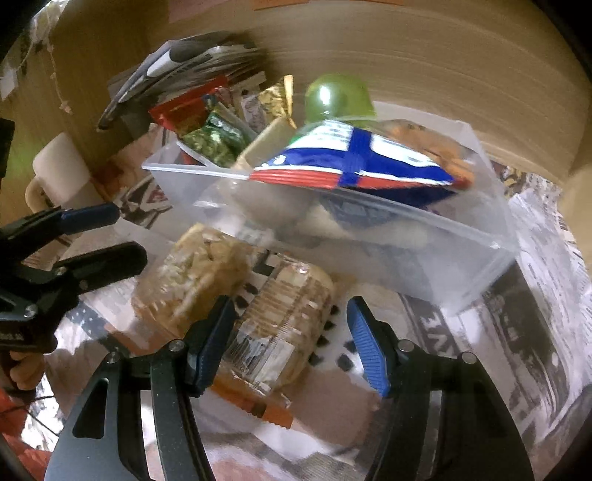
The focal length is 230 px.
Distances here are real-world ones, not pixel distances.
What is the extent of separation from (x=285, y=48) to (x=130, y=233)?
31.7 centimetres

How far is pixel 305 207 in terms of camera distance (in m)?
0.115

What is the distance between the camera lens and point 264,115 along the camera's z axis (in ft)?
0.688

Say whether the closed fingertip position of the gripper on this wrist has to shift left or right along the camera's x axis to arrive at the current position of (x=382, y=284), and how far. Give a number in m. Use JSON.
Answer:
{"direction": "right", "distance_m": 0.059}

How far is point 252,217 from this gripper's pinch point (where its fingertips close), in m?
0.063

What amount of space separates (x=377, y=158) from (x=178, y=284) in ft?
0.401

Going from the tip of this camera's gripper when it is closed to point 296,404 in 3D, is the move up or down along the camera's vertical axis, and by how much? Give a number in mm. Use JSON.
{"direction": "down", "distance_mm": 48}

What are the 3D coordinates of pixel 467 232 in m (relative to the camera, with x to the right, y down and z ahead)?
(0.075, -0.005, 0.075)

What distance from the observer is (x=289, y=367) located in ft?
0.314

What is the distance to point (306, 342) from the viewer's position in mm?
107

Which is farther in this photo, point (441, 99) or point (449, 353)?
point (441, 99)

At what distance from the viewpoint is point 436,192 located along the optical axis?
0.260 ft

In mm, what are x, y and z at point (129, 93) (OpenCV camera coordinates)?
(-209, -198, 190)

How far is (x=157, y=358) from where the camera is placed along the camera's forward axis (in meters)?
0.063

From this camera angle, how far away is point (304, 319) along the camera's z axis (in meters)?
0.110

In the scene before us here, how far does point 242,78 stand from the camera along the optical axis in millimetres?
234

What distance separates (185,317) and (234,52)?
298 mm

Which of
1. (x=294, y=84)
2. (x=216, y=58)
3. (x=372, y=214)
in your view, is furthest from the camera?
(x=294, y=84)

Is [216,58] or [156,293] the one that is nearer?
[156,293]

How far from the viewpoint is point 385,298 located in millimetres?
136

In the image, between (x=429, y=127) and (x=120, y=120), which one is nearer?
(x=429, y=127)

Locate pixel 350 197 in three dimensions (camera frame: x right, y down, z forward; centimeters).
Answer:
(2.5, -2.0, 9.2)

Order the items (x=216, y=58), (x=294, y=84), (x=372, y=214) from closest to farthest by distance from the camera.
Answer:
(x=372, y=214)
(x=216, y=58)
(x=294, y=84)

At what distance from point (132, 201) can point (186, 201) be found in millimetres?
135

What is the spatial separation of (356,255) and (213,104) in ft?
0.571

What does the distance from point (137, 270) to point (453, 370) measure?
146mm

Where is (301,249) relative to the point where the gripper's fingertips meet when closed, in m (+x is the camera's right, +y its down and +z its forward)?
(0.006, -0.034, 0.024)
